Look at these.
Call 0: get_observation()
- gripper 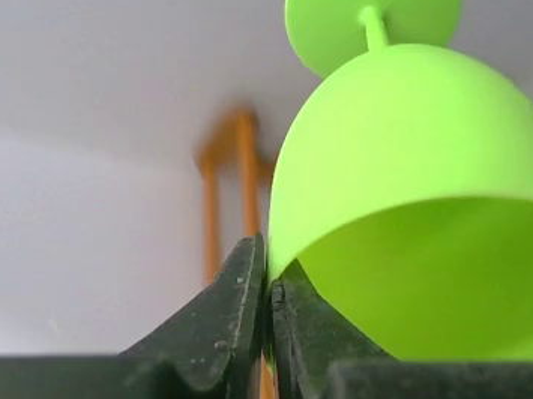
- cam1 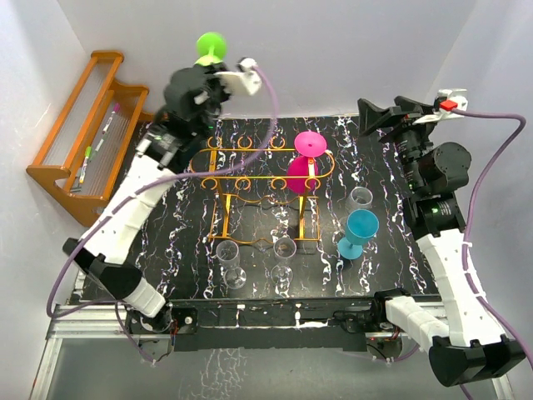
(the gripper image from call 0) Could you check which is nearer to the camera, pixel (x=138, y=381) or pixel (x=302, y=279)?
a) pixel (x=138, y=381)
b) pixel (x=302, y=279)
a
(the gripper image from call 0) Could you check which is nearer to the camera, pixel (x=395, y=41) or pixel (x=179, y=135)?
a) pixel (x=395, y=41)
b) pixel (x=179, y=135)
a
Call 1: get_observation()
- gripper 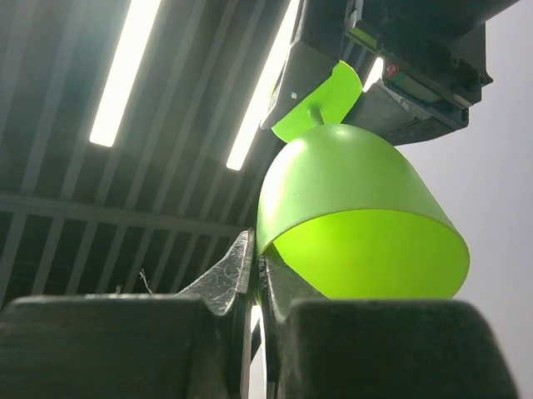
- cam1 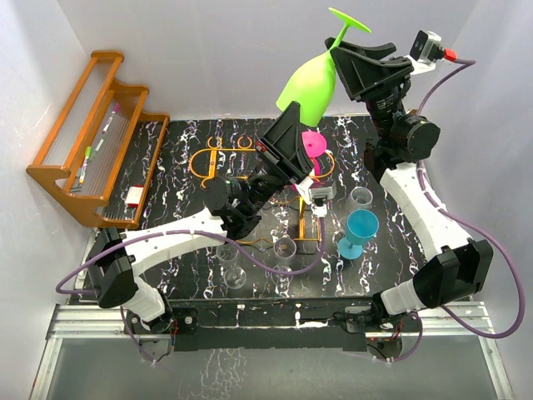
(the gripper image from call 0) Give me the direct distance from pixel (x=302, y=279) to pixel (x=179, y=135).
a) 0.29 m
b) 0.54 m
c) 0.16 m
b
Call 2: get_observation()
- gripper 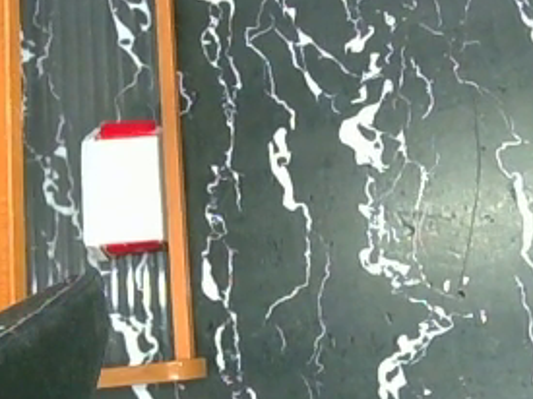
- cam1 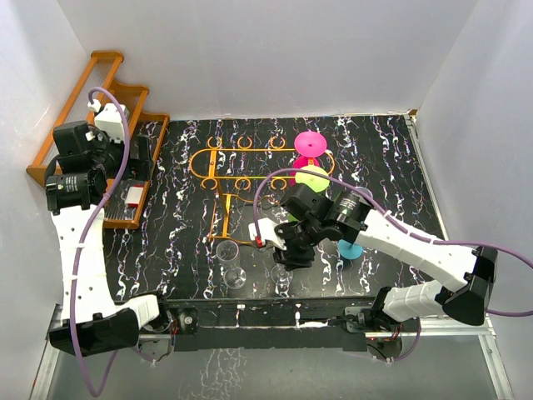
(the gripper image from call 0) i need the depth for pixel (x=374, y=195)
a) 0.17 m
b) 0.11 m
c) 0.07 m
b
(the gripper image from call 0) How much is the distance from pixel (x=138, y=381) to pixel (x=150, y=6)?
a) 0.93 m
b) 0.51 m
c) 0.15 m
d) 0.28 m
b
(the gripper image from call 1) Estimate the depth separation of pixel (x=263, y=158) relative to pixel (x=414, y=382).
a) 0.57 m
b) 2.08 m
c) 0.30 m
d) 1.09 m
b
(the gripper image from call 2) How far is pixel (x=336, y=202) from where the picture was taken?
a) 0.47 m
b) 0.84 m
a
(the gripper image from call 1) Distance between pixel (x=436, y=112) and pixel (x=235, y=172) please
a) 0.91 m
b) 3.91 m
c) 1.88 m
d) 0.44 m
c
